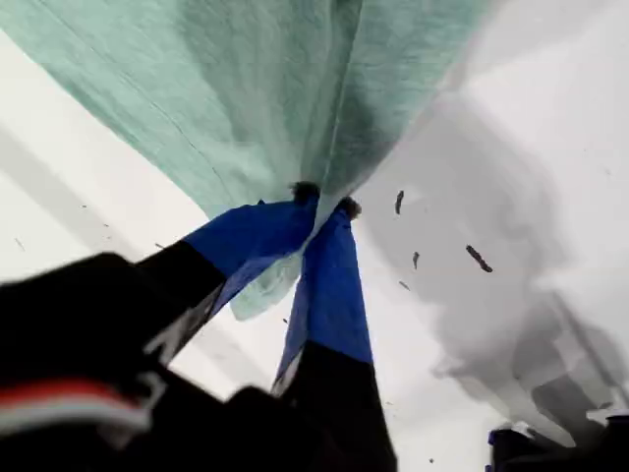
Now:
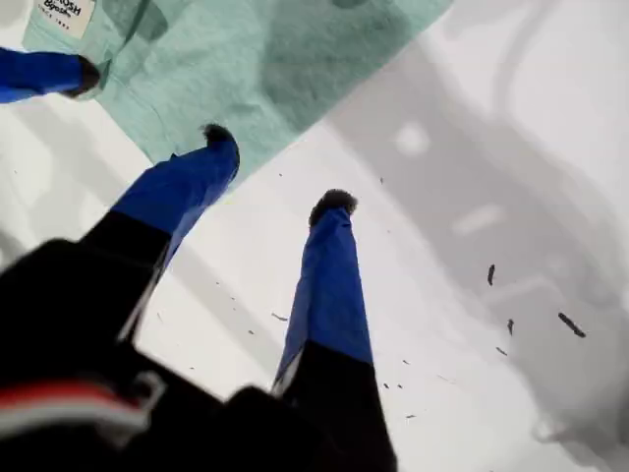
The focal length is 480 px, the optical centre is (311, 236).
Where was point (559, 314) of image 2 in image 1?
[467, 247]
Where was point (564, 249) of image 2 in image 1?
[480, 176]
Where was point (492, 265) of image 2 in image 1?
[401, 192]
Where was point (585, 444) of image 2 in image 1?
[480, 379]
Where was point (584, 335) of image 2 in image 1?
[491, 270]
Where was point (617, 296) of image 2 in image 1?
[530, 230]
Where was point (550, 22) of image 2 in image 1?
out of view
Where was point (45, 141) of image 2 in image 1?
out of view
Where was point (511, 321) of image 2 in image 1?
[417, 254]
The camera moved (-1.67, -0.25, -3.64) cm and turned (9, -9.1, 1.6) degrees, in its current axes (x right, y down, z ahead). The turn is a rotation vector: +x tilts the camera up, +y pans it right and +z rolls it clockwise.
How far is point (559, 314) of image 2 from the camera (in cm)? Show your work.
Same point in image 1: (467, 247)
Lens distortion: small
With the camera's turn undone = (467, 247) rotated by (-9, 9.1, -1.6) degrees = (562, 321)
Disparity in y = 321 - 314 = 7 px, too small to triangulate
Estimated depth ≈ 21.0 cm
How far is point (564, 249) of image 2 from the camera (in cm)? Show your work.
Same point in image 1: (480, 176)
Lens distortion: small
With the camera's turn undone = (480, 176) rotated by (-9, 9.1, -1.6) degrees = (569, 244)
Disparity in x = 569 - 564 = 5 px, too small to triangulate
Estimated depth ≈ 19.4 cm
